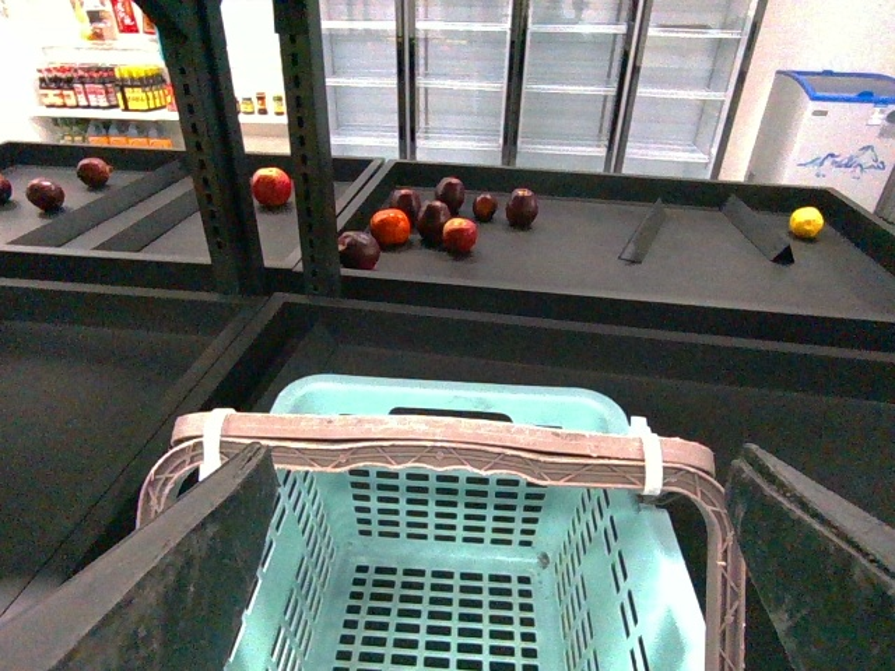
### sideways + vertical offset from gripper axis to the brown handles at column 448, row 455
Move the gripper 0.8 cm to the left and 11.1 cm down.

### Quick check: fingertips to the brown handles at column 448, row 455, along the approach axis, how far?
About 12.6 cm along the axis.

